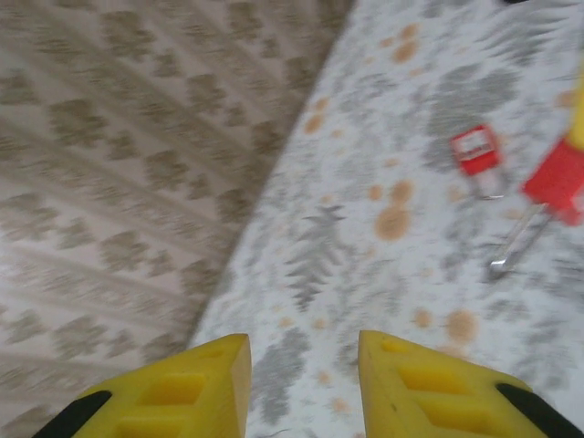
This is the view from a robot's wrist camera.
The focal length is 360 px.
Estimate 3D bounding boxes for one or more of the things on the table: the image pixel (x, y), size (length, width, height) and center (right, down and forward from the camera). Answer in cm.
1. red USB flash drive: [476, 151], [7.0, 4.2, 2.1], [20.2, -6.1, 37.2] cm

